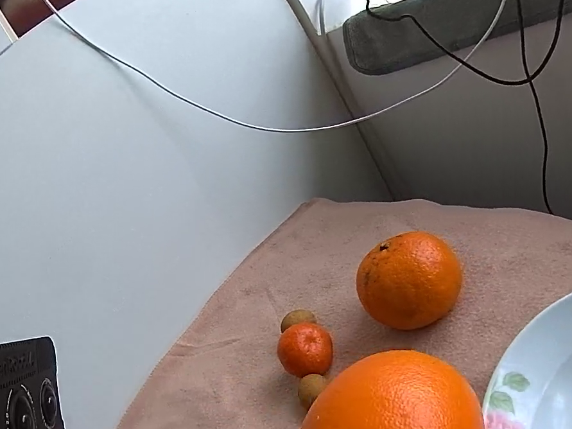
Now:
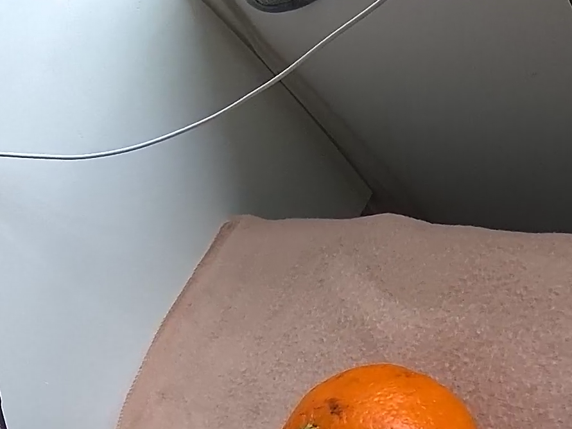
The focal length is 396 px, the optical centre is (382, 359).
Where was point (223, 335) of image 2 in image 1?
[303, 254]
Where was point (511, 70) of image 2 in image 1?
[499, 134]
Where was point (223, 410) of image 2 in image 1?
[302, 288]
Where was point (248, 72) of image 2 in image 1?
[336, 108]
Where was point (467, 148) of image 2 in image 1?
[468, 183]
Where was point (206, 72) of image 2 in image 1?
[312, 100]
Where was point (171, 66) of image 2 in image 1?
[294, 89]
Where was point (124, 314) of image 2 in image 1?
[229, 234]
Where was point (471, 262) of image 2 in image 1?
[460, 218]
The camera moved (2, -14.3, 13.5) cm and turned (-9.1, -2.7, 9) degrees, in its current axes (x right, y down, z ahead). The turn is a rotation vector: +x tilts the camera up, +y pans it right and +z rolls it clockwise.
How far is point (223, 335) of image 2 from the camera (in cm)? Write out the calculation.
Same point in image 1: (303, 254)
Lens distortion: too large to triangulate
Depth ≈ 24.6 cm
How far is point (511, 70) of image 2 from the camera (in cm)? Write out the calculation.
Same point in image 1: (499, 134)
Lens distortion: too large to triangulate
Depth ≈ 19.6 cm
